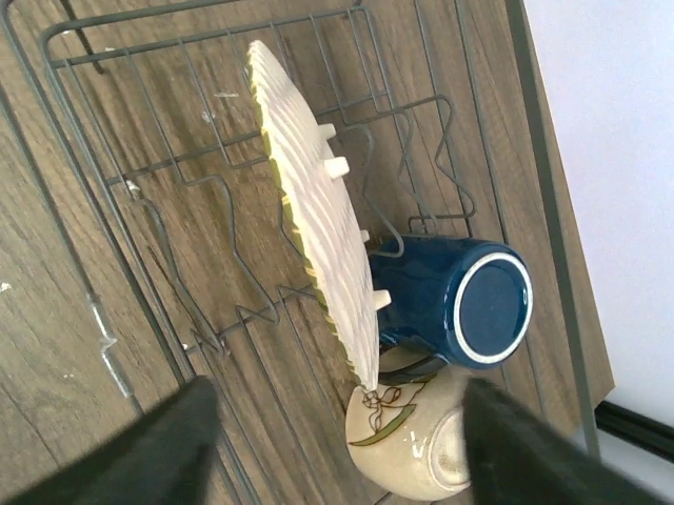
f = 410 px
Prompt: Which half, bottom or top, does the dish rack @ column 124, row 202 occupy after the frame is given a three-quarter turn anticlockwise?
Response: top

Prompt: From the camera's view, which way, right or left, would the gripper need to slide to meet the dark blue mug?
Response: right

